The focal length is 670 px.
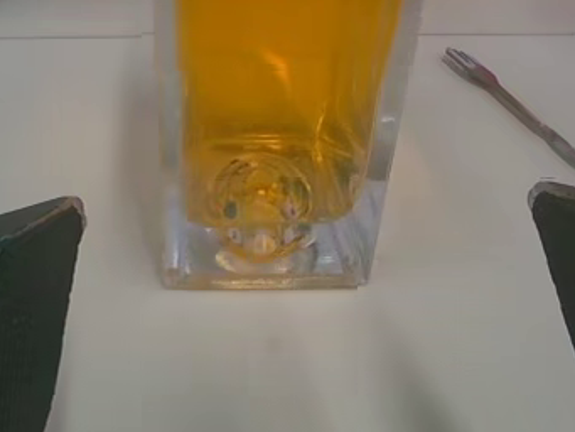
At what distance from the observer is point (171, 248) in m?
0.17

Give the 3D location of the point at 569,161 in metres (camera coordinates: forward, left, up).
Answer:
(0.236, -0.098, 0.020)

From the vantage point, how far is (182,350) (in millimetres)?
155

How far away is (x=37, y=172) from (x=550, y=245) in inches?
6.28

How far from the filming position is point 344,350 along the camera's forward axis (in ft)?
0.52

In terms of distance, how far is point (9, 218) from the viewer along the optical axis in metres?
0.09

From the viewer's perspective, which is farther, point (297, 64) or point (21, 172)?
point (21, 172)

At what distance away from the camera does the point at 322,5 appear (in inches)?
5.52

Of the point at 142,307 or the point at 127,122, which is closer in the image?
the point at 142,307

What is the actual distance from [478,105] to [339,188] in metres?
0.12

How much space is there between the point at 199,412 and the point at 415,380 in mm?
48

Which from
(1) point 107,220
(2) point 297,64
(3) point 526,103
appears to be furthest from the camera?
(3) point 526,103

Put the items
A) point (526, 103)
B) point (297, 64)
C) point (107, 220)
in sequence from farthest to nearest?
point (526, 103)
point (107, 220)
point (297, 64)

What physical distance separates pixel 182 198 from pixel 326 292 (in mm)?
44

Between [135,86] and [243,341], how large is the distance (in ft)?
0.46

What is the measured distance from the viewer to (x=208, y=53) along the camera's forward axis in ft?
0.48

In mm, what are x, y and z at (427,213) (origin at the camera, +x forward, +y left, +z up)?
(205, -42, 1)

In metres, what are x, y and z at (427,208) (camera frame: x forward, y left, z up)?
(0.207, -0.043, 0.003)

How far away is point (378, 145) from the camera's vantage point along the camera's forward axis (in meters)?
0.16

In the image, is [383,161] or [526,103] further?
[526,103]

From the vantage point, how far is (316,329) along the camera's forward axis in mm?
164

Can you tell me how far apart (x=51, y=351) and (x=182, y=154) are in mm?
82

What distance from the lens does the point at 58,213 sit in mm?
91
